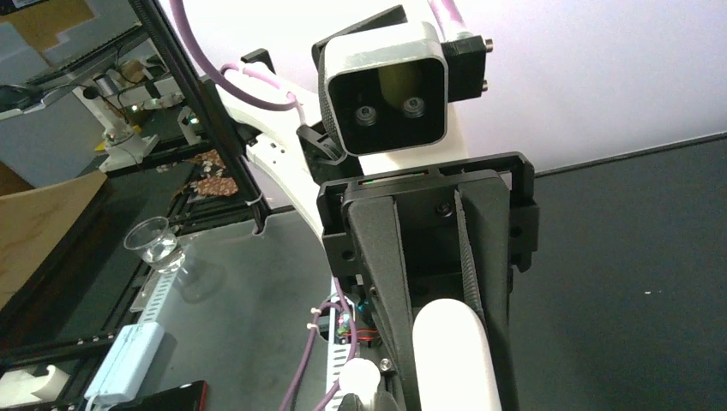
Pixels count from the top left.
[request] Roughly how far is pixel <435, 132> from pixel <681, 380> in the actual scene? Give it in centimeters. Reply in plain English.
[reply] It comes to 46.5 centimetres.
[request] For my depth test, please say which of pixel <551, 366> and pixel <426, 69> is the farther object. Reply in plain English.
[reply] Pixel <551, 366>.
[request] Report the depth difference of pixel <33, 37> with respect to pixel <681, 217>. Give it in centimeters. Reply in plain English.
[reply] Roughly 252.7 centimetres.
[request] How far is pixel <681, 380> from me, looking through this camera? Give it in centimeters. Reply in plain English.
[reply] Maybe 40.0 centimetres.
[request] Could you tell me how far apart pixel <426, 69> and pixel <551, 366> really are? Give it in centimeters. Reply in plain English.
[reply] Close to 45.1 centimetres.
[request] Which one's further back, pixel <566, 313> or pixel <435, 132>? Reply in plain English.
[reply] Pixel <566, 313> is further.
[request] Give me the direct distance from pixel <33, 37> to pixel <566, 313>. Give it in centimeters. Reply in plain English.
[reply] Estimated: 426.8 centimetres.
